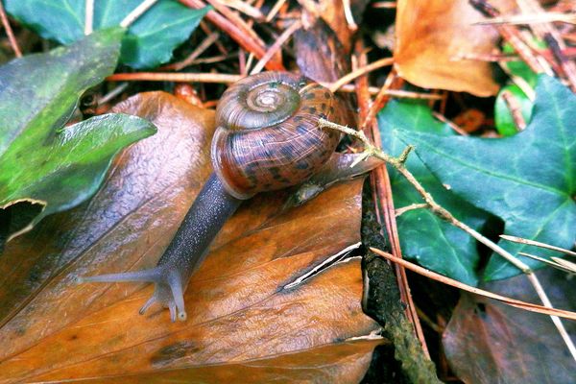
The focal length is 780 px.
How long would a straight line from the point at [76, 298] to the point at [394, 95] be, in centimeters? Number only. 8.7
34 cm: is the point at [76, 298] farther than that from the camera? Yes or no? No
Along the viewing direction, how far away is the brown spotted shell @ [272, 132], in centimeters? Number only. 16.5
